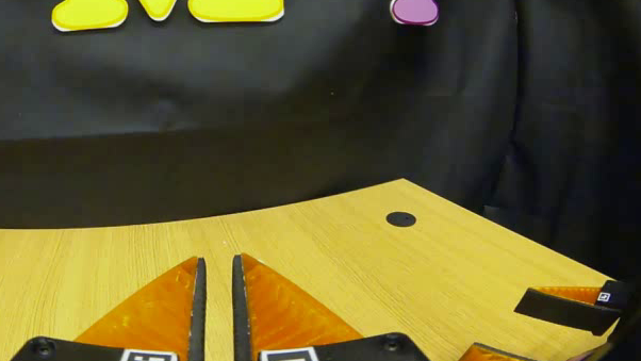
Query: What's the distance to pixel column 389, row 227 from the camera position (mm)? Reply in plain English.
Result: Pixel column 389, row 227 has a depth from the camera of 557 millimetres.
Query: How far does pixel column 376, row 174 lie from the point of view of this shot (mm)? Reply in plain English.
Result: In camera coordinates, pixel column 376, row 174 has a depth of 703 millimetres.
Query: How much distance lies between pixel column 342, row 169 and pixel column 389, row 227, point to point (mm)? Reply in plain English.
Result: The 3D distance between pixel column 342, row 169 and pixel column 389, row 227 comes to 162 millimetres.
